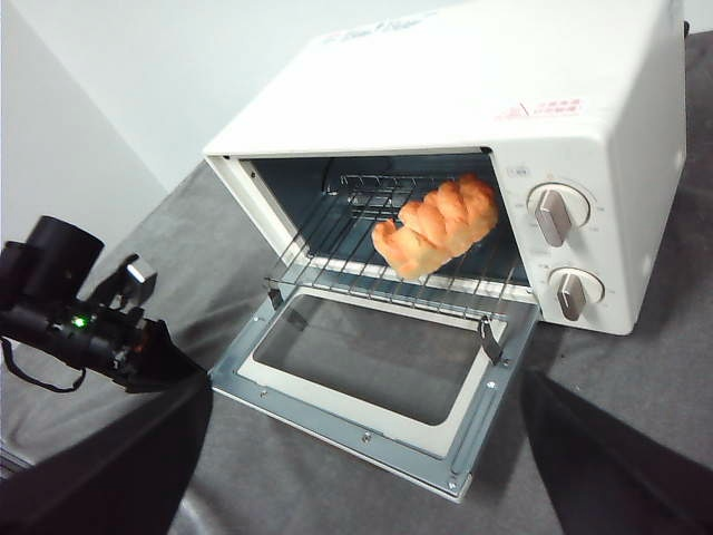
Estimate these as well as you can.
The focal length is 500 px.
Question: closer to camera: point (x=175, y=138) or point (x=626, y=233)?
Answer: point (x=626, y=233)

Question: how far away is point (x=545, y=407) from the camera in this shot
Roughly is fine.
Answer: 0.11 m

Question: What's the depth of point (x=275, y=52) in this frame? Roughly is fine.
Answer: 0.93 m

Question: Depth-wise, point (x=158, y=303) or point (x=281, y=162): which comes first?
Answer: point (x=281, y=162)

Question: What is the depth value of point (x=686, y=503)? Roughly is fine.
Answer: 0.07 m

